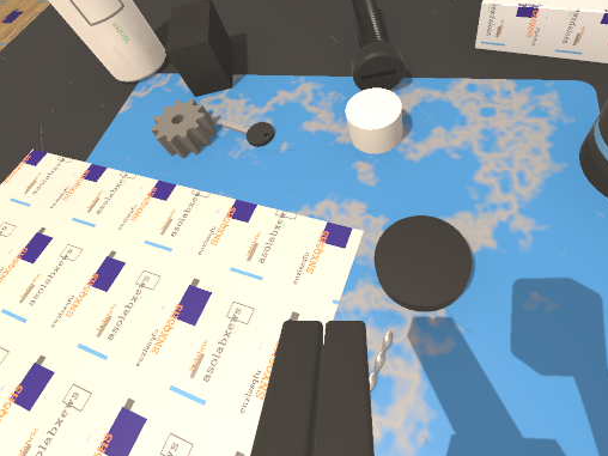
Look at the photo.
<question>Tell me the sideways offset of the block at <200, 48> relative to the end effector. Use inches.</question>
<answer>4.2 inches to the left</answer>
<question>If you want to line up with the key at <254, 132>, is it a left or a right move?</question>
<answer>left</answer>
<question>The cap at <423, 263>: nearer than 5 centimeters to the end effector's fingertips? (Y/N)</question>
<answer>N</answer>
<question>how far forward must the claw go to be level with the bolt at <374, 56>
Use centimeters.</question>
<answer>19.8 centimeters</answer>
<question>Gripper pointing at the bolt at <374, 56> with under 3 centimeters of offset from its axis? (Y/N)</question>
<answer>N</answer>
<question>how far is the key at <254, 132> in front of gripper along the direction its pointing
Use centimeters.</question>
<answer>20.5 centimeters</answer>
